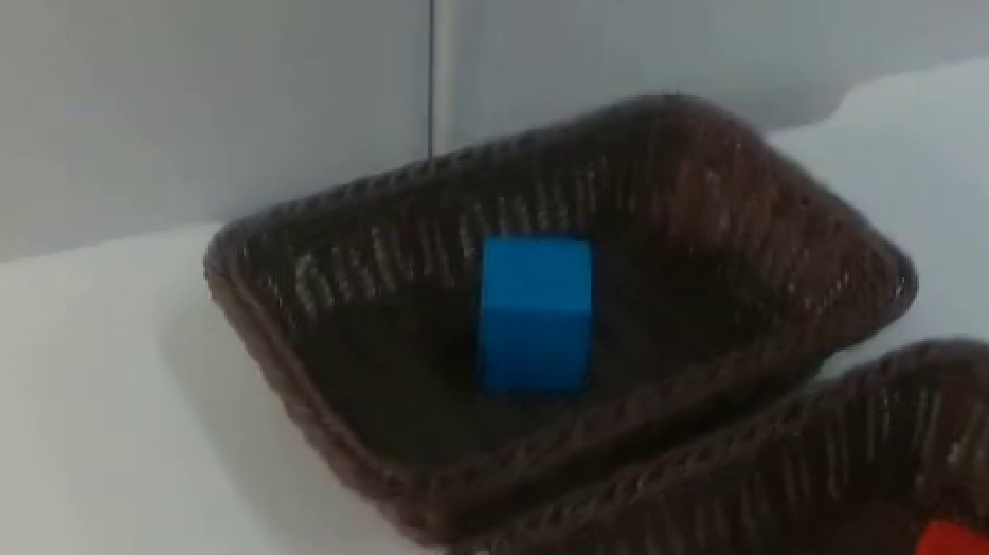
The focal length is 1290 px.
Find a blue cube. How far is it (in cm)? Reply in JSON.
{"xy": [536, 278], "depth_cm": 57.6}
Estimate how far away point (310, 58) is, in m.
0.661
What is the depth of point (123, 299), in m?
0.660
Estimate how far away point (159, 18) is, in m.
0.613
